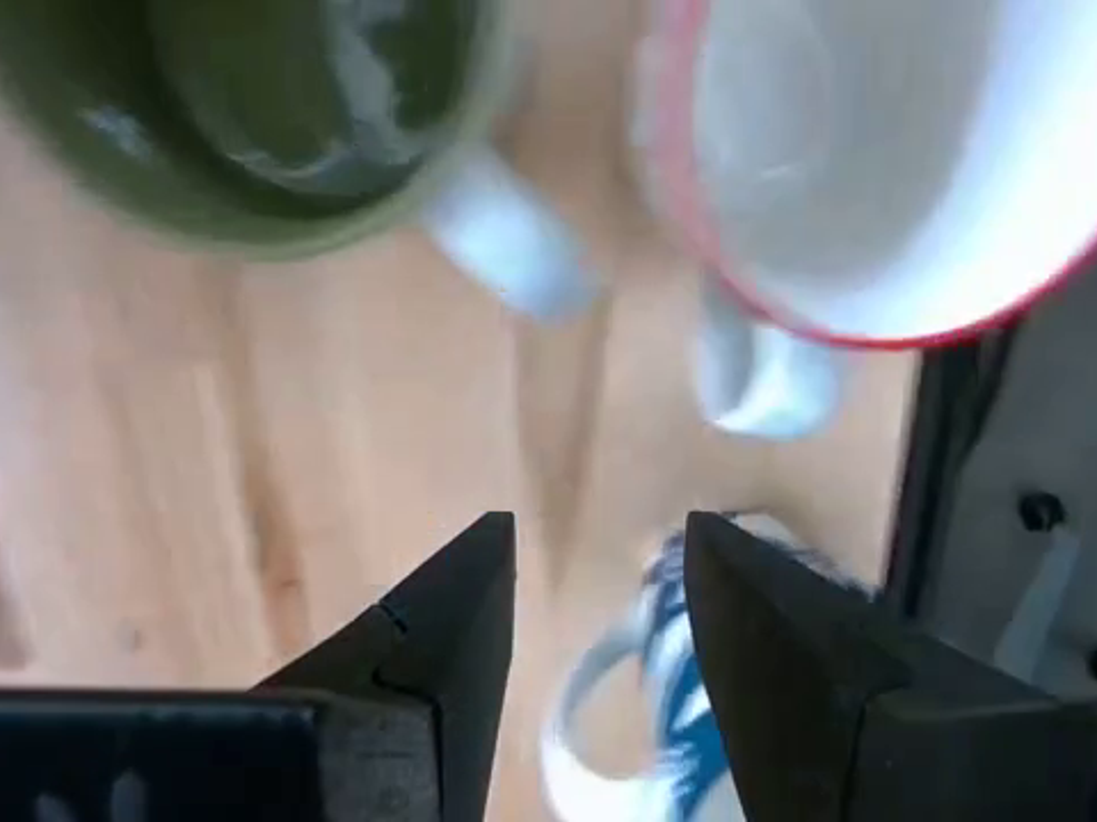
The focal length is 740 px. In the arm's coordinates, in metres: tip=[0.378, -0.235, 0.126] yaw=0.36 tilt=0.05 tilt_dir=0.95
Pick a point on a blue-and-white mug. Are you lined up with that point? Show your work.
Blue-and-white mug: pixel (698, 768)
Spot straight below the gripper: (558, 346)
Error right in the image ≈ 0.026 m
Error up in the image ≈ -0.077 m
Image right, in the arm's axes = (cos(yaw), sin(yaw)) = (cos(0.36), sin(0.36)) = (0.936, 0.352)
Image up, in the arm's axes = (-sin(yaw), cos(yaw)) = (-0.352, 0.936)
Move = error right × image right + error up × image up = 0.026 × (0.936, 0.352) + (-0.077) × (-0.352, 0.936) = (0.051, -0.063) m
New position = tip + move = (0.378, -0.235) + (0.051, -0.063) = (0.429, -0.298) m
Length of the move = √(0.051² + (-0.063)²) = 0.081 m
Lined up (within 0.02 m)? 0.081 ≥ 0.02, so no
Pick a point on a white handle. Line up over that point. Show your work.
White handle: pixel (499, 229)
Spot straight below the gripper: (558, 346)
Error right in the image ≈ -0.016 m
Error up in the image ≈ 0.042 m
Image right, in the arm's axes = (cos(yaw), sin(yaw)) = (cos(0.36), sin(0.36)) = (0.936, 0.352)
Image up, in the arm's axes = (-sin(yaw), cos(yaw)) = (-0.352, 0.936)
Move = error right × image right + error up × image up = -0.016 × (0.936, 0.352) + 0.042 × (-0.352, 0.936) = (-0.030, 0.034) m
New position = tip + move = (0.378, -0.235) + (-0.030, 0.034) = (0.348, -0.201) m
Length of the move = √((-0.030)² + 0.034²) = 0.045 m
Lined up before the move (within 0.02 m)? 0.045 ≥ 0.02, so no
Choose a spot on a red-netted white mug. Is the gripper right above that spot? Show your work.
Red-netted white mug: pixel (865, 259)
Spot straight below the gripper: (558, 346)
Error right in the image ≈ 0.049 m
Error up in the image ≈ 0.037 m
Image right, in the arm's axes = (cos(yaw), sin(yaw)) = (cos(0.36), sin(0.36)) = (0.936, 0.352)
Image up, in the arm's axes = (-sin(yaw), cos(yaw)) = (-0.352, 0.936)
Move = error right × image right + error up × image up = 0.049 × (0.936, 0.352) + 0.037 × (-0.352, 0.936) = (0.033, 0.052) m
New position = tip + move = (0.378, -0.235) + (0.033, 0.052) = (0.411, -0.183) m
Length of the move = √(0.033² + 0.052²) = 0.062 m
Lined up (within 0.02 m)? 0.062 ≥ 0.02, so no
